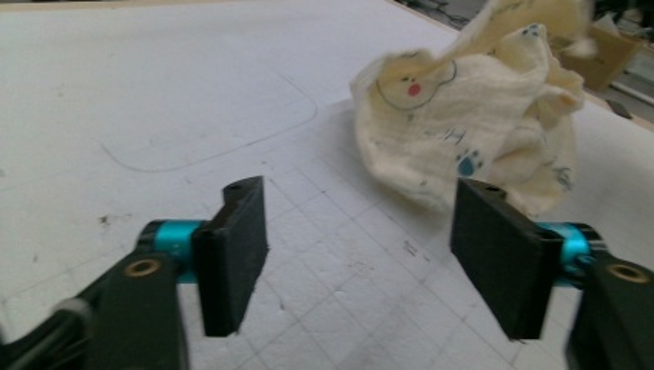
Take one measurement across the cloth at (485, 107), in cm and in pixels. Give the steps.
Real span ≈ 12.1 cm
Endpoints: (357, 107), (579, 107)
Span in the image = 579 - 357 = 222 px
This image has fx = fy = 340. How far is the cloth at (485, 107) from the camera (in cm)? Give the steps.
Distance from the camera = focal length · real span / span in the image = 340 · 12.1 / 222 = 18.5 cm
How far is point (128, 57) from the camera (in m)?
0.254
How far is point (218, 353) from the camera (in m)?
0.122
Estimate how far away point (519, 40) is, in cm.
18.2
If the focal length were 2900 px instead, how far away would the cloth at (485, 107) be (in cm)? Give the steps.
Distance from the camera = focal length · real span / span in the image = 2900 · 12.1 / 222 = 158.1 cm
